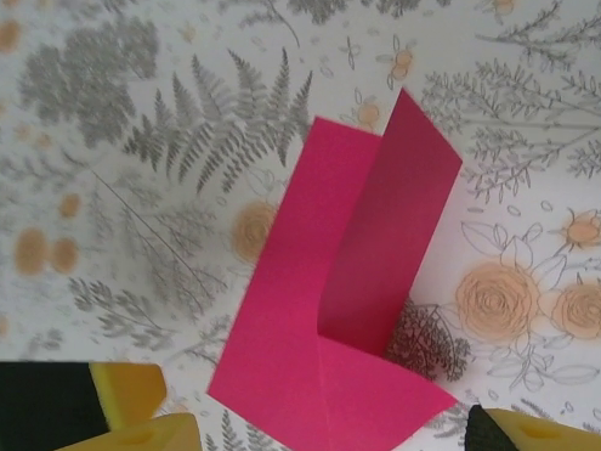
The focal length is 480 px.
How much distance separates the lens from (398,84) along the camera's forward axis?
27.6cm

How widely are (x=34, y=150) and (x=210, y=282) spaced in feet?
0.708

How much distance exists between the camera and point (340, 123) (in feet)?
0.947

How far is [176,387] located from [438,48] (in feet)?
0.874

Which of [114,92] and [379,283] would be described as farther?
[114,92]

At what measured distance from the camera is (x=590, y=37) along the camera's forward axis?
23.3 centimetres

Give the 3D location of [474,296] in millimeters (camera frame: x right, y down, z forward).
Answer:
(90, 37, 240)

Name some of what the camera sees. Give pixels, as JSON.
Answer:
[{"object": "sheet", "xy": [316, 326]}]

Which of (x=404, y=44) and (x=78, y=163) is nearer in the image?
(x=404, y=44)

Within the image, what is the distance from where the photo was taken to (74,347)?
1.184ft

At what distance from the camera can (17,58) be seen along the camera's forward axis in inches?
17.34

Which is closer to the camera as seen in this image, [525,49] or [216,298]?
[525,49]

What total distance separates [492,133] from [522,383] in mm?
130

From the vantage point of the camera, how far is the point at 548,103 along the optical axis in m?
0.237

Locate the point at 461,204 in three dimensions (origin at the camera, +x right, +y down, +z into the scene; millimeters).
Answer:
(86, -11, 250)

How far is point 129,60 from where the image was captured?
37.8 centimetres

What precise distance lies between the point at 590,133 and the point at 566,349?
0.107 meters

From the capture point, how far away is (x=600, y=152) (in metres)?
0.223
